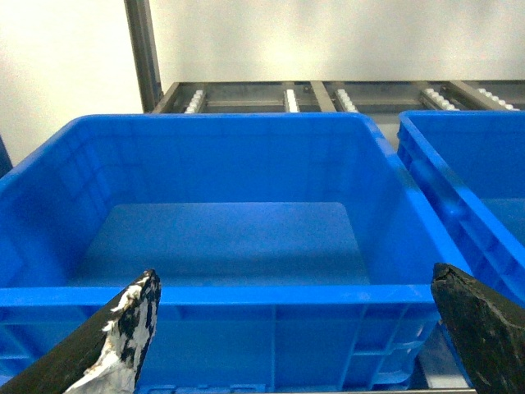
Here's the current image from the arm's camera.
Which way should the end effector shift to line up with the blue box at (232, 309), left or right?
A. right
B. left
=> B
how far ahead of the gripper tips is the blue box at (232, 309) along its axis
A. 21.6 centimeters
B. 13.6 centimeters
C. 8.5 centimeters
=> C
